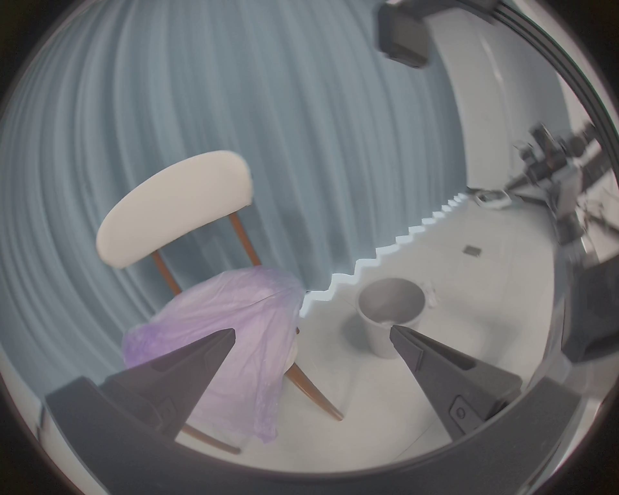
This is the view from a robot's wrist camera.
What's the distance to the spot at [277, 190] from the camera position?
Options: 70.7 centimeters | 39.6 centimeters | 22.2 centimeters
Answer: 70.7 centimeters
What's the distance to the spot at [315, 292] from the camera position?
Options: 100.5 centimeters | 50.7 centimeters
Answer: 100.5 centimeters
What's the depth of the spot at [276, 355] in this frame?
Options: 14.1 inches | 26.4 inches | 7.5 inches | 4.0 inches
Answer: 7.5 inches
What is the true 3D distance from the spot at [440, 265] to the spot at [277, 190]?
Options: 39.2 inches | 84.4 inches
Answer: 39.2 inches
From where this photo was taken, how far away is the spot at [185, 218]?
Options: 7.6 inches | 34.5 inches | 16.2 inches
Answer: 16.2 inches
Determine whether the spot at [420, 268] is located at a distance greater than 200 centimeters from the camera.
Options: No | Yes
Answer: No
